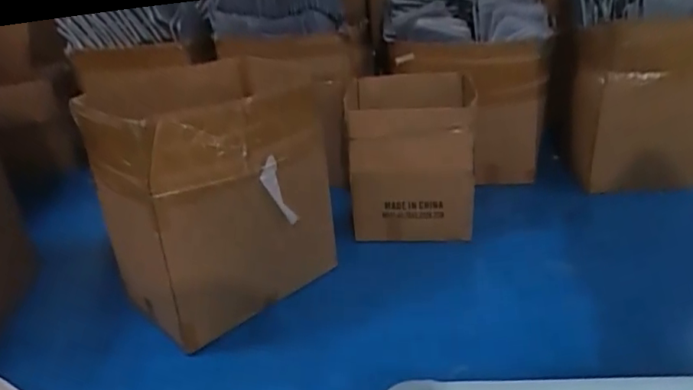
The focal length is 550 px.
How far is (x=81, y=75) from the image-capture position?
6.919 feet

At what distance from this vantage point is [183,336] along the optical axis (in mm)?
1506

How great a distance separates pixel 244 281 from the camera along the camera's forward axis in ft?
5.135

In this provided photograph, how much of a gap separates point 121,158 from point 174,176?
145 millimetres

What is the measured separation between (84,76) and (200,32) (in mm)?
528

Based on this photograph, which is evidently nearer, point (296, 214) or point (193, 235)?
point (193, 235)

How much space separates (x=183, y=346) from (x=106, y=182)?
48.6 cm

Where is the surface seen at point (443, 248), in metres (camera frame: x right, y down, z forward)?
(0.361, 0.201, 2.066)

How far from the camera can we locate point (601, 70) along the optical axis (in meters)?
2.048

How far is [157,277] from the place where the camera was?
1.461 metres

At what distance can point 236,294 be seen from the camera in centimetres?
153.4

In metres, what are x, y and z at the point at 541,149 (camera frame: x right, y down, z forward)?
(0.963, -0.224, 2.731)

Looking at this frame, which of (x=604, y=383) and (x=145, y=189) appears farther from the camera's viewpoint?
(x=145, y=189)

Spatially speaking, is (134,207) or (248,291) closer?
(134,207)

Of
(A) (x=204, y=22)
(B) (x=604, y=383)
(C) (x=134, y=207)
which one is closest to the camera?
(B) (x=604, y=383)

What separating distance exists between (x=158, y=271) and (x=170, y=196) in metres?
0.211

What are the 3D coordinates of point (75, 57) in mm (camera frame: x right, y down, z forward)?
(-1022, -518, 2093)

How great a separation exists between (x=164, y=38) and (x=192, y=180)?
0.798m

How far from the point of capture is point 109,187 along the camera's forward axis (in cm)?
143.6

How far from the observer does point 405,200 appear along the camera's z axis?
187.9cm

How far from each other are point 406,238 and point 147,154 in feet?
3.661

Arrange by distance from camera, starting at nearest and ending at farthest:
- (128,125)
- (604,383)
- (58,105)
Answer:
(604,383), (128,125), (58,105)

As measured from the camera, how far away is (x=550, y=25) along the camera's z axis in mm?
2403
